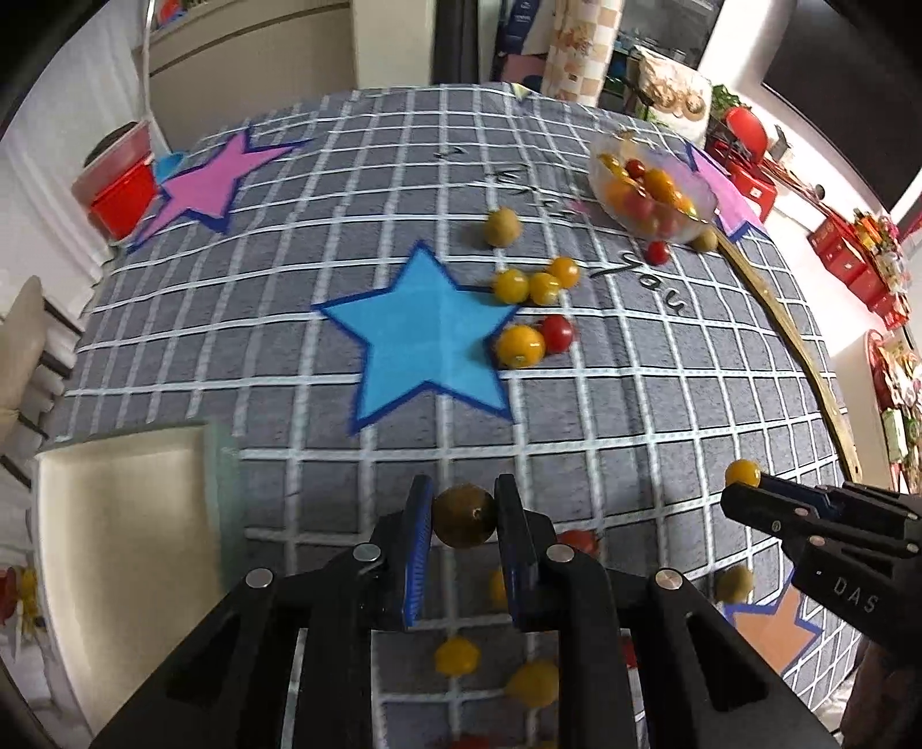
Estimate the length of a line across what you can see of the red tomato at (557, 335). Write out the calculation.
True size ≈ 2.2 cm
Endpoints: (552, 315), (563, 352)
Size in pixels = sqrt((563 - 552)^2 + (352 - 315)^2) = 39 px
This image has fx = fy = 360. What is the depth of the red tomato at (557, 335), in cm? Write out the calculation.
Distance = focal length * true size / size in pixels = 360 * 2.2 / 39 = 20.3 cm
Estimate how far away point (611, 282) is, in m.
0.230
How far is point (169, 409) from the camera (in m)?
0.172
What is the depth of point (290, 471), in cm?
16.7
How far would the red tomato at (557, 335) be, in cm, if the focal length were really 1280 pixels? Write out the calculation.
Distance = focal length * true size / size in pixels = 1280 * 2.2 / 39 = 72.2 cm
